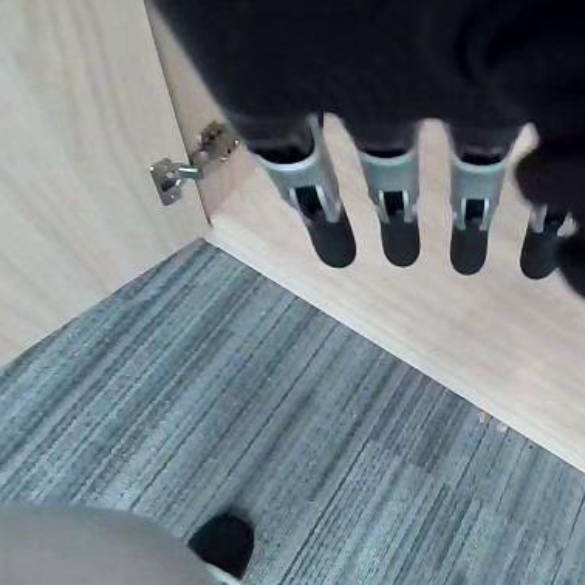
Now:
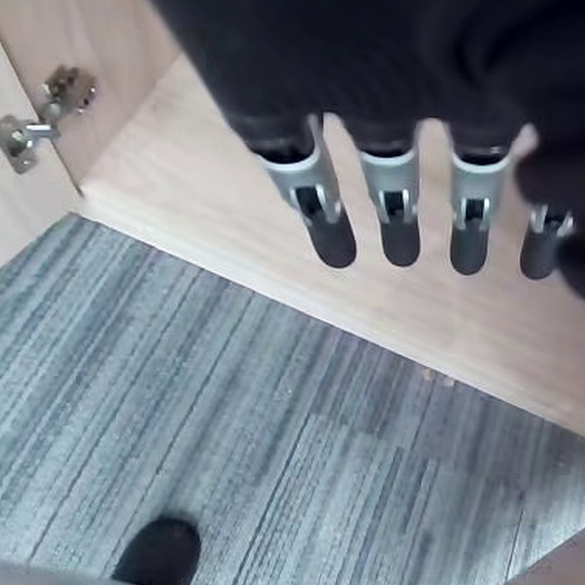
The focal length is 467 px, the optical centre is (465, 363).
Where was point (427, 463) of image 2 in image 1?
[470, 504]
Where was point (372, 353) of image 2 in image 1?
[433, 390]
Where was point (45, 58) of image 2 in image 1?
[204, 114]
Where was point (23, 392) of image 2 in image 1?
[133, 386]
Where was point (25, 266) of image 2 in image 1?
[153, 278]
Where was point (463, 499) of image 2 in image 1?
[500, 545]
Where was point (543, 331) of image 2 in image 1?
out of view
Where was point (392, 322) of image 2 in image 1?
[455, 365]
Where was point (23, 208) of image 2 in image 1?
[163, 232]
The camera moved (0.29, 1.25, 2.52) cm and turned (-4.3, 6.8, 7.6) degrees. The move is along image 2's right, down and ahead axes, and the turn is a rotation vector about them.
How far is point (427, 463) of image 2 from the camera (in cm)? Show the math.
Same point in image 1: (470, 504)
Lens distortion: small
Corrected for the turn = (470, 504) rotated by (4.3, -6.8, -7.6) degrees = (431, 469)
Parallax in y = 469 - 463 = 6 px, too small to triangulate
Depth by eye ≈ 60.3 cm
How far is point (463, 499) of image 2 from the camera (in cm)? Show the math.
Same point in image 1: (500, 545)
Lens distortion: small
Corrected for the turn = (500, 545) rotated by (4.3, -6.8, -7.6) degrees = (465, 503)
Parallax in y = 503 - 499 = 4 px, too small to triangulate
Depth by eye ≈ 61.2 cm
